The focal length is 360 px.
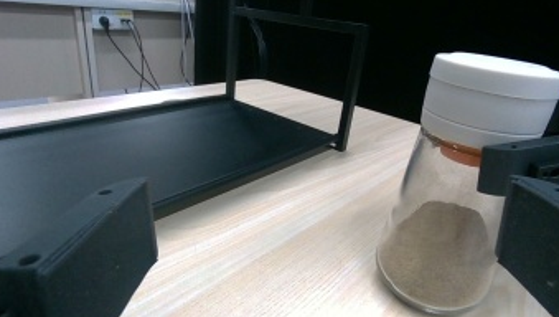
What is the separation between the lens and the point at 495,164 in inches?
5.40

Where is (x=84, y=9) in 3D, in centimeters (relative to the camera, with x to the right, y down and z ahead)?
(-77.2, -59.4, 146.2)

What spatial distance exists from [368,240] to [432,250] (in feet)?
0.25

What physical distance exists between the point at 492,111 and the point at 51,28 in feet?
5.48

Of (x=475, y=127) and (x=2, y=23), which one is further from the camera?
(x=2, y=23)

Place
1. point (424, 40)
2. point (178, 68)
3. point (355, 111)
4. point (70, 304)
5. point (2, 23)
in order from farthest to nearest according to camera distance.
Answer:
point (178, 68)
point (2, 23)
point (424, 40)
point (355, 111)
point (70, 304)

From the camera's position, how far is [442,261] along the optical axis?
0.569ft

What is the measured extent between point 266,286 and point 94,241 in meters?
0.14

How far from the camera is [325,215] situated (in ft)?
0.90

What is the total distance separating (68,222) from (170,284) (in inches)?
5.39

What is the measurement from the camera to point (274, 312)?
183 millimetres

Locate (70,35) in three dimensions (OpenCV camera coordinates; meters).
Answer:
(-0.832, -0.489, 1.465)

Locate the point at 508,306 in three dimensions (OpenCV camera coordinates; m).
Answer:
(0.133, 0.085, 0.199)

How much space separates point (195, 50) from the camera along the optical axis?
5.267ft

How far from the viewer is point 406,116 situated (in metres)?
1.17

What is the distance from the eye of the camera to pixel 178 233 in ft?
0.79

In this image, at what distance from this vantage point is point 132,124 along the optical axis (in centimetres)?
40.0

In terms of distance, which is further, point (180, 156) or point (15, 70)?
point (15, 70)

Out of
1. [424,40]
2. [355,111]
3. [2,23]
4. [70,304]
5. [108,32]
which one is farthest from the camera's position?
[108,32]

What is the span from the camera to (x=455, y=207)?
6.43 inches

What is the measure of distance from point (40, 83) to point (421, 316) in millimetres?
1676

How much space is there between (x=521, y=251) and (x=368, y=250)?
16.2 centimetres

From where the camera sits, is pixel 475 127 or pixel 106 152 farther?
pixel 106 152
